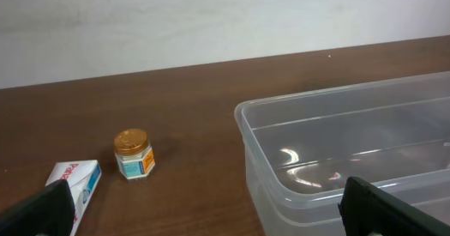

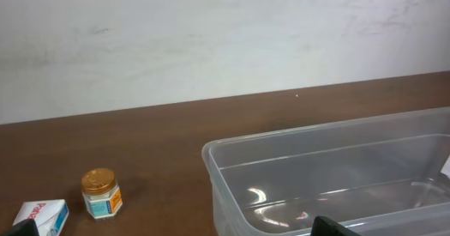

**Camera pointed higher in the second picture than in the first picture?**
Yes

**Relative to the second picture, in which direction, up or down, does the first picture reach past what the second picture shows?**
Down

